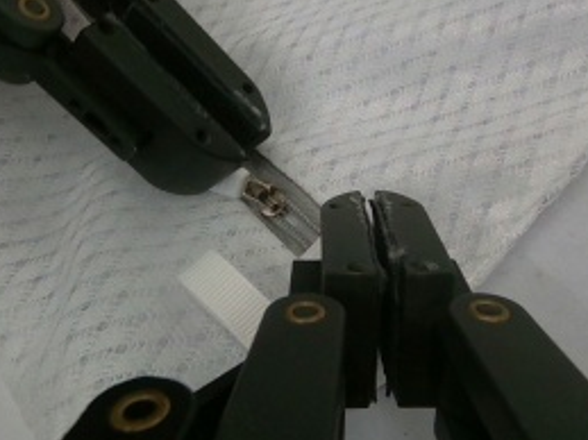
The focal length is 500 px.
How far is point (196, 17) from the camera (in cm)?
15.8
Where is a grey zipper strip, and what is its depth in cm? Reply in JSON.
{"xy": [291, 223], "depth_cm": 11.1}
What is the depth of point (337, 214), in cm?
9.2
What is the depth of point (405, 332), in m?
0.073
